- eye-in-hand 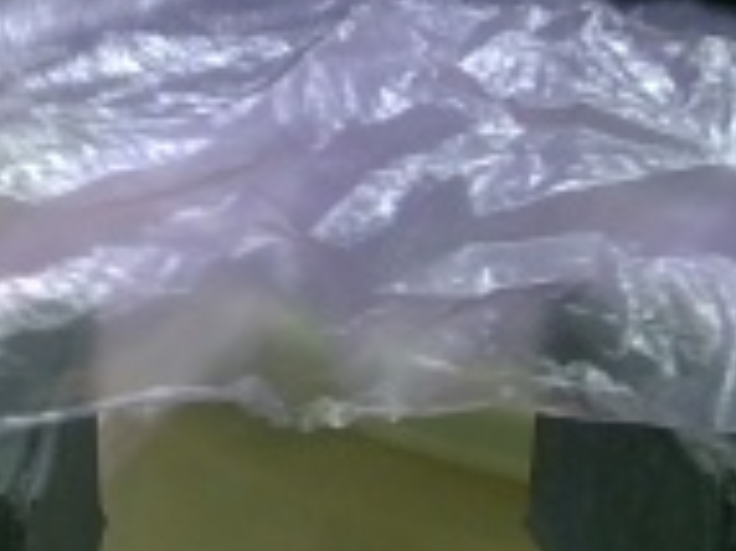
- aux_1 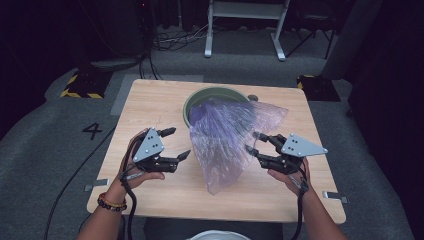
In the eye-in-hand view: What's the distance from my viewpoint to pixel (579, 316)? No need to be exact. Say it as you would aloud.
nine centimetres
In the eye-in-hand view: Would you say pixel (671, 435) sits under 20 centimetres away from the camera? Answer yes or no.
yes
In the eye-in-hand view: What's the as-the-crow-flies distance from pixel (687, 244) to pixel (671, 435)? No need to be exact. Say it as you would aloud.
two centimetres
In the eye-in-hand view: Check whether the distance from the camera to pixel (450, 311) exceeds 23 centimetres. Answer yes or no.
no
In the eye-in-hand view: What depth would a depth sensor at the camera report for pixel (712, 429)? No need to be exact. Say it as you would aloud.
nine centimetres
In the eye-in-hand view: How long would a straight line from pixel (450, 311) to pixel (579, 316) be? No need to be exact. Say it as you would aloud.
one centimetre
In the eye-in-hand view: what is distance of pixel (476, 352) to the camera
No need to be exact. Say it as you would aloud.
nine centimetres
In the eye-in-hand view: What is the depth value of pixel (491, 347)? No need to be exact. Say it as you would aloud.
nine centimetres
